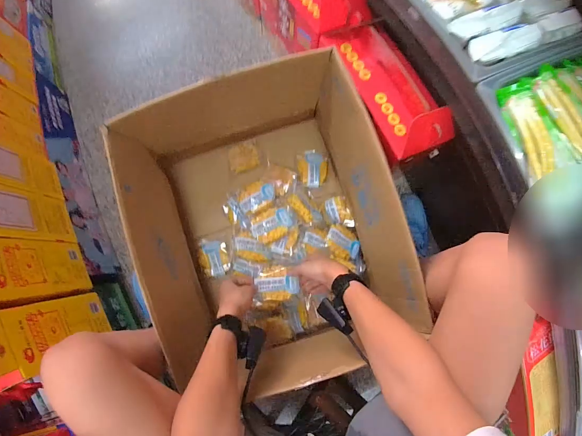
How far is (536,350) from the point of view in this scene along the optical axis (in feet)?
1.228

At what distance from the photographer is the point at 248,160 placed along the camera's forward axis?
797 millimetres

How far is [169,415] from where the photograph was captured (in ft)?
0.987

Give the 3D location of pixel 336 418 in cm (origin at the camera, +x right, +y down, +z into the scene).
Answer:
(8.4, 34.4, 47.9)

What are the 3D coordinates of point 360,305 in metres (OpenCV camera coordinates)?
(0.098, 0.120, 0.430)

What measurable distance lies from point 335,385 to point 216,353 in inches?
18.36

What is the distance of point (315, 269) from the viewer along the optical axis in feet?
1.863

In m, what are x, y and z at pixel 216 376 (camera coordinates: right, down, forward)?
(-0.090, 0.188, 0.347)

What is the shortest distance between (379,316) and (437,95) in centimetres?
43.4

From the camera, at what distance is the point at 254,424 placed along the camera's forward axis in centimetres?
40.7

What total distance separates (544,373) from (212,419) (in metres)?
0.517

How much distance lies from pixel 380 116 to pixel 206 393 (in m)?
0.519

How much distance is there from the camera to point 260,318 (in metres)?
0.724

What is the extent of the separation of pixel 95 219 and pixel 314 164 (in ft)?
1.951

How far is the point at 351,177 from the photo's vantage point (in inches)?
26.09

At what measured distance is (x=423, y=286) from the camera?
18.99 inches

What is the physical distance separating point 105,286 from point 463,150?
0.852m

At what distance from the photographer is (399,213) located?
1.628 feet
